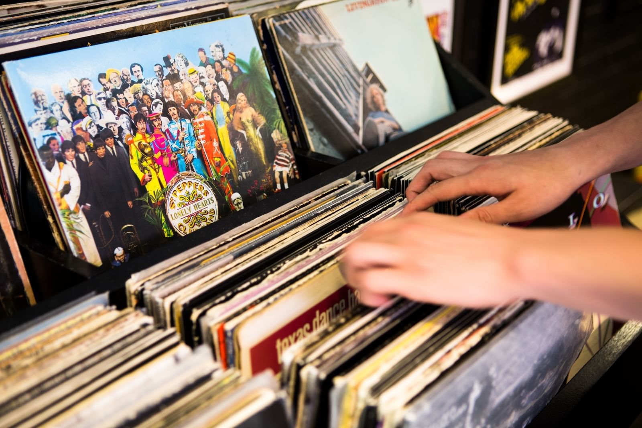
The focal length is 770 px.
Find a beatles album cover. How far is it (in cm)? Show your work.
Position in the image: (152, 134)
Edge pixels: (34, 157), (278, 111)
Size in pixels = √((278 - 34)² + (157 - 111)²) = 248 px
Real size ≈ 30.0 cm
Depth = focal length × real size / size in pixels = 770 × 30.0 / 248 = 93.1 cm
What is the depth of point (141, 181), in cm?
91.5
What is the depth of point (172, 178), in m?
0.942
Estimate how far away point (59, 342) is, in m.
0.716
